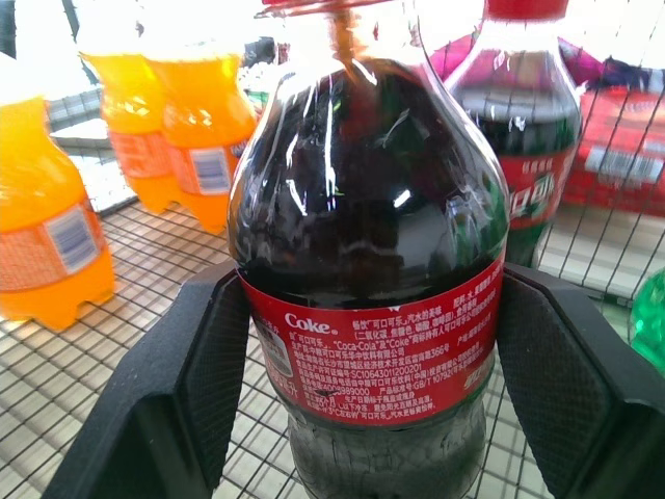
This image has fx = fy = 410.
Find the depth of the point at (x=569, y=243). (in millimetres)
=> approximately 273 millimetres
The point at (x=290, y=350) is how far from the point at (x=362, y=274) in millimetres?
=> approximately 23 millimetres
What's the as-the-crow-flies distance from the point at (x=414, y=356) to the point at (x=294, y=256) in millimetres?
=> approximately 27 millimetres
